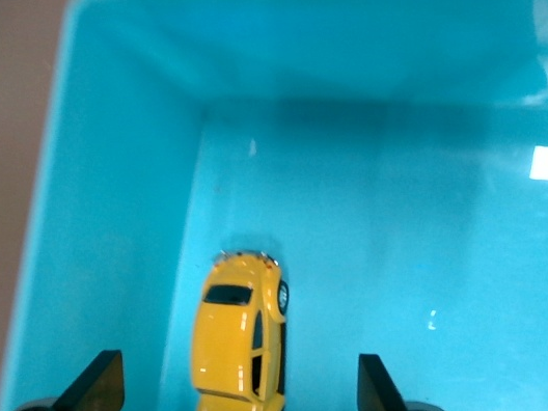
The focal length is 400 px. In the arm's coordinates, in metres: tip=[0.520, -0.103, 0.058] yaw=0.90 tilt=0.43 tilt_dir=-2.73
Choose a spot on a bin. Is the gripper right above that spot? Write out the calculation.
Bin: at (51, 215)
Spot straight below the gripper: (291, 332)
Gap right in the image ≈ -0.076 m
Gap up in the image ≈ 0.062 m
Image right, in the arm's axes = (cos(yaw), sin(yaw)) = (cos(0.90), sin(0.90)) = (0.622, 0.783)
Image up, in the arm's axes = (-sin(yaw), cos(yaw)) = (-0.783, 0.622)
Move = gap right × image right + gap up × image up = -0.076 × (0.622, 0.783) + 0.062 × (-0.783, 0.622) = (-0.096, -0.021) m
New position = tip + move = (0.520, -0.103) + (-0.096, -0.021) = (0.424, -0.124) m
Length of the move = √((-0.096)² + (-0.021)²) = 0.098 m
Lined up (within 0.02 m)? 0.098 ≥ 0.02, so no
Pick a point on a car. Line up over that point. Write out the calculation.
Car: at (241, 370)
Spot straight below the gripper: (291, 332)
Gap right in the image ≈ -0.016 m
Gap up in the image ≈ -0.013 m
Image right, in the arm's axes = (cos(yaw), sin(yaw)) = (cos(0.90), sin(0.90)) = (0.622, 0.783)
Image up, in the arm's axes = (-sin(yaw), cos(yaw)) = (-0.783, 0.622)
Move = gap right × image right + gap up × image up = -0.016 × (0.622, 0.783) + (-0.013) × (-0.783, 0.622) = (0.000, -0.021) m
New position = tip + move = (0.520, -0.103) + (0.000, -0.021) = (0.520, -0.124) m
Length of the move = √(0.000² + (-0.021)²) = 0.021 m
Lined up before moving (within 0.02 m)? 0.021 ≥ 0.02, so no
